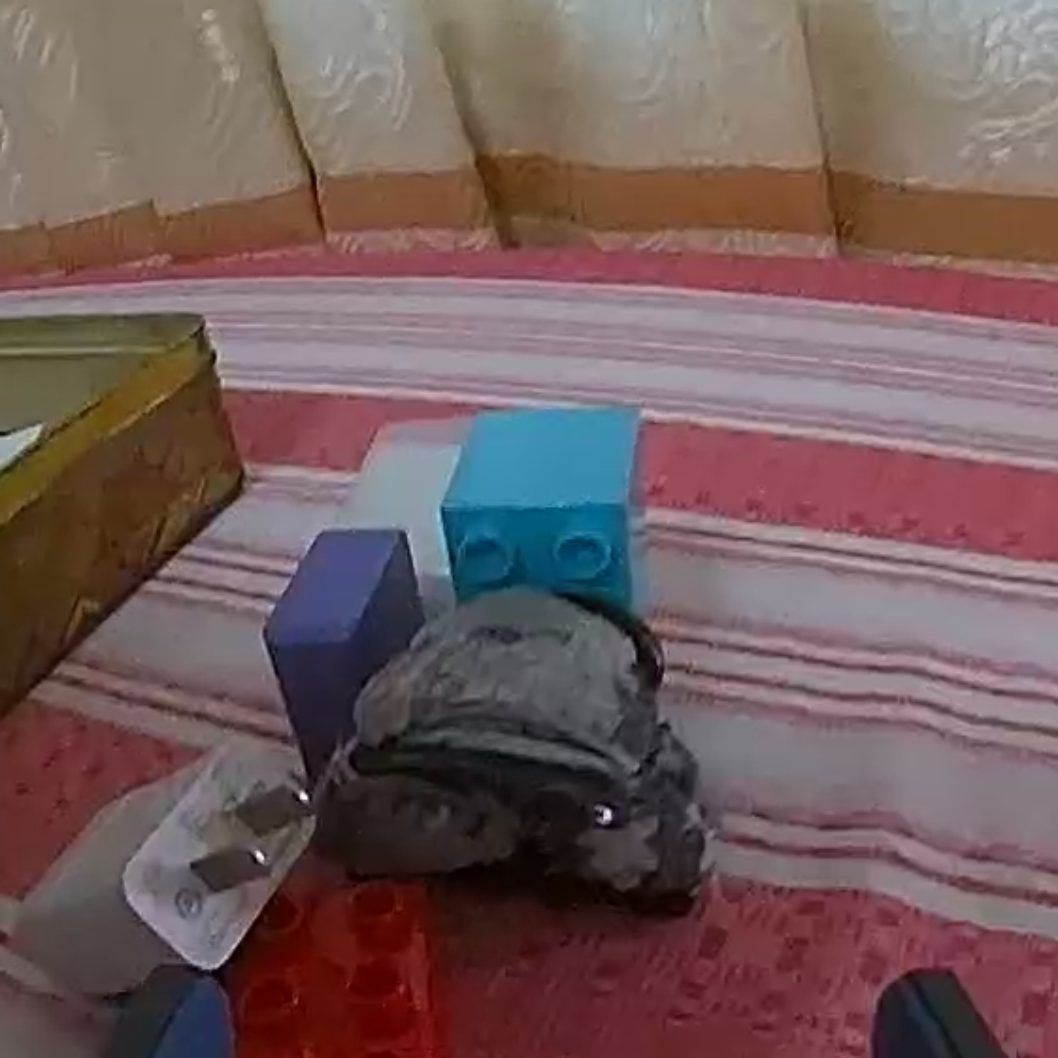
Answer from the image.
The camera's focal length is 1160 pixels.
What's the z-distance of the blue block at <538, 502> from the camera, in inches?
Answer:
roughly 7.4 in
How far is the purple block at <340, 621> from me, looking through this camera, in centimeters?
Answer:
roughly 20.9 cm
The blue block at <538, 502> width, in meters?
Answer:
roughly 0.031 m
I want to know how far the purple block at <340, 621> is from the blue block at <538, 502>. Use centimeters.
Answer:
roughly 4.6 cm
